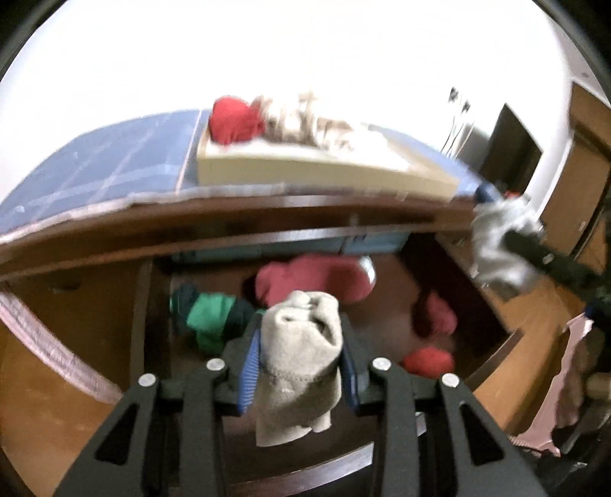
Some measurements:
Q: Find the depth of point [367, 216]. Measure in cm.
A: I'd estimate 23.7 cm.
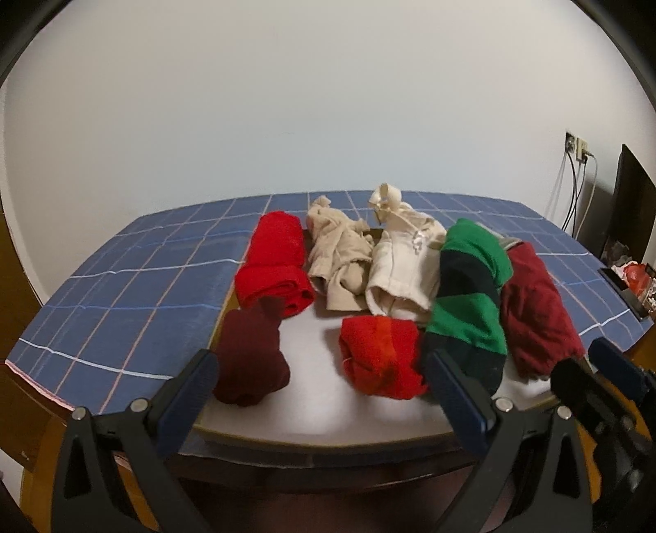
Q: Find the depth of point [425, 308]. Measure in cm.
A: I'd estimate 18.0 cm.
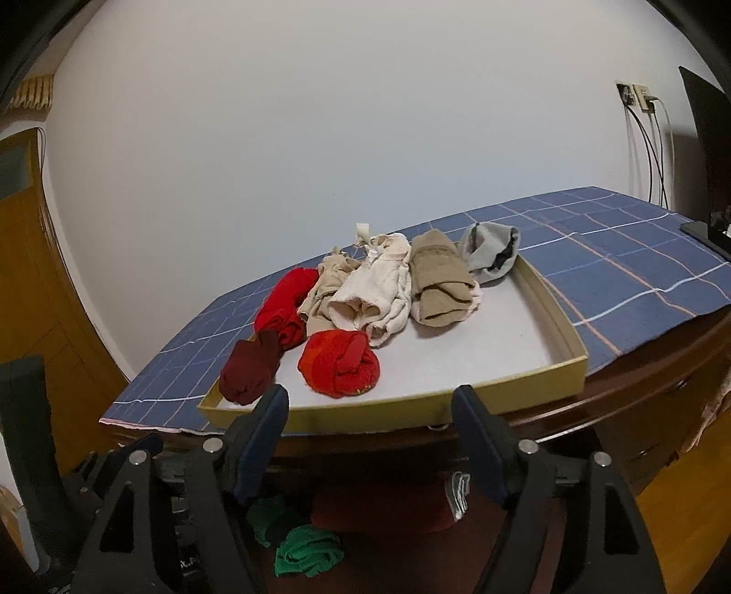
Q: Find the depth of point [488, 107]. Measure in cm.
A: I'd estimate 49.9 cm.
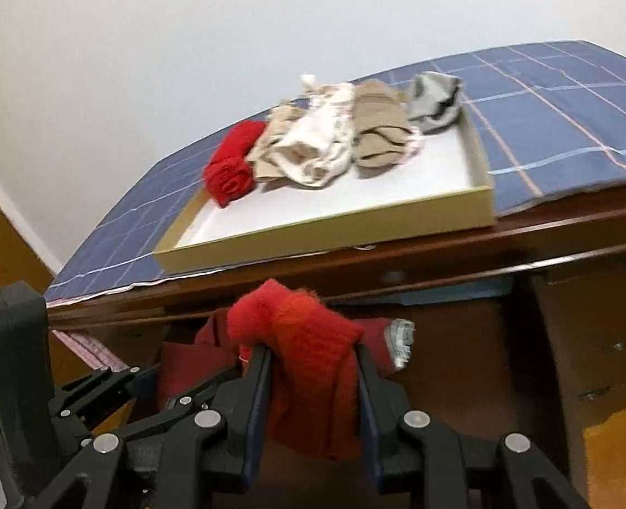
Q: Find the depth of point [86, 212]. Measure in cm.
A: I'd estimate 109.7 cm.
